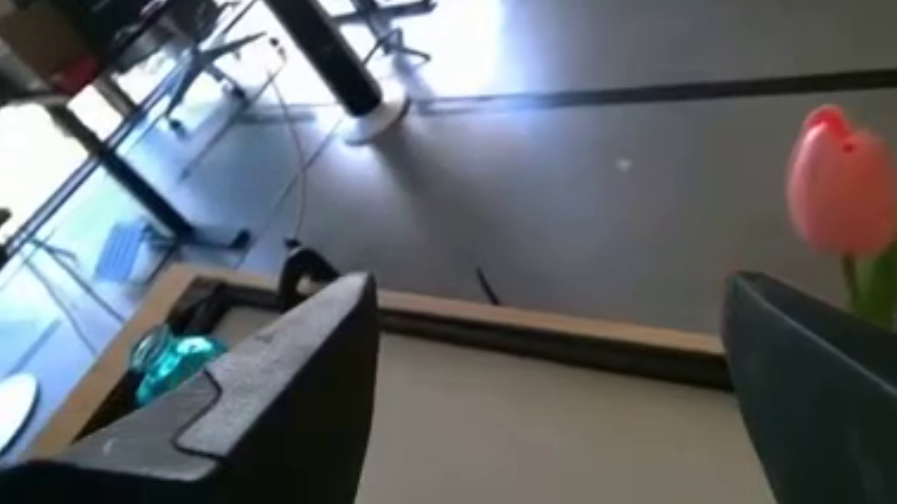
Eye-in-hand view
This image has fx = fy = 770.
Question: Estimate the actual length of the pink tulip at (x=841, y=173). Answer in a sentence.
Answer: The actual length of the pink tulip at (x=841, y=173) is close to 4.3 centimeters.

